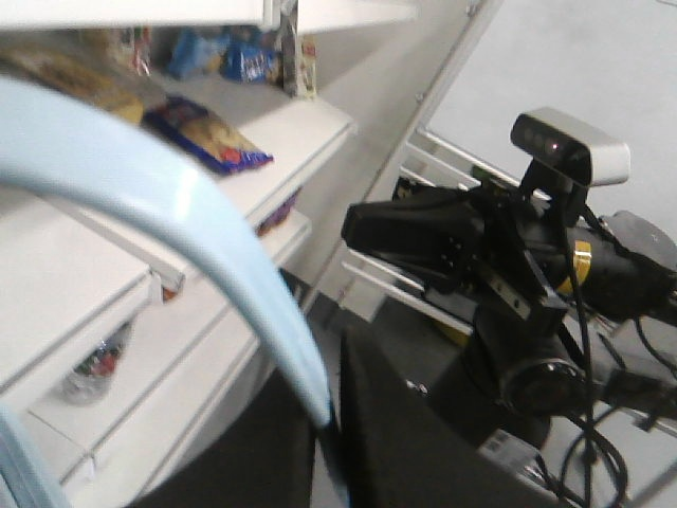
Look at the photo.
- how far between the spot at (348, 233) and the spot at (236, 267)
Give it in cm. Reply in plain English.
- The direct distance between the spot at (348, 233) and the spot at (236, 267) works out to 24.4 cm.
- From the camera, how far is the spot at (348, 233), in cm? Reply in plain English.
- The distance from the camera to the spot at (348, 233) is 32.0 cm.
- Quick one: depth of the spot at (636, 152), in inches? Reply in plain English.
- Relative to the camera, the spot at (636, 152) sits at a depth of 46.1 in.
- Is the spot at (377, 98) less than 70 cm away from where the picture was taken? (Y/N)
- N
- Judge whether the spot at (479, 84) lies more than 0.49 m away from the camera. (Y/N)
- Y
